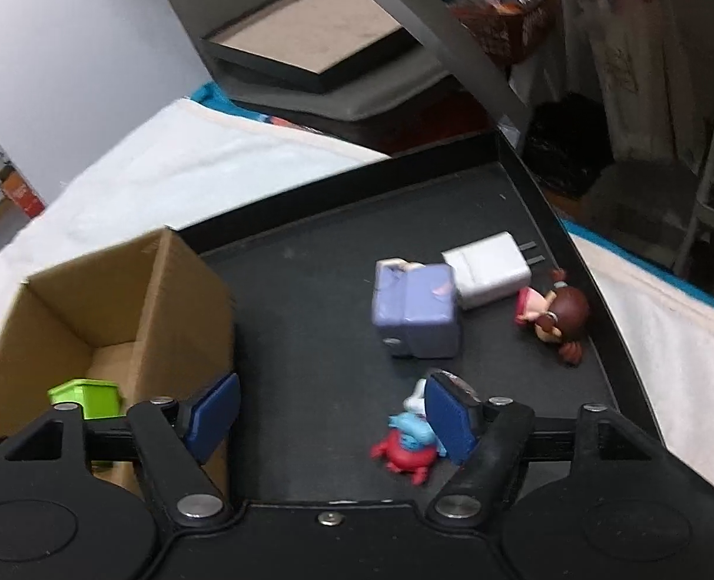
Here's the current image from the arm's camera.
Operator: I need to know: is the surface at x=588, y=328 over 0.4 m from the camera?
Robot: No
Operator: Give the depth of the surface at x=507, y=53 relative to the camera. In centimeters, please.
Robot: I'd say 44.5 cm.
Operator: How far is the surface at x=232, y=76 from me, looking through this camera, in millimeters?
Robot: It's roughly 668 mm from the lens.
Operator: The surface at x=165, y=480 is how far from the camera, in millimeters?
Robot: It's roughly 61 mm from the lens.
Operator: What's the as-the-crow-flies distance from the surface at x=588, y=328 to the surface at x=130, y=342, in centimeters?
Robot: I get 31.6 cm.
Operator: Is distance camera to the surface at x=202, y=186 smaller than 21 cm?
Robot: No
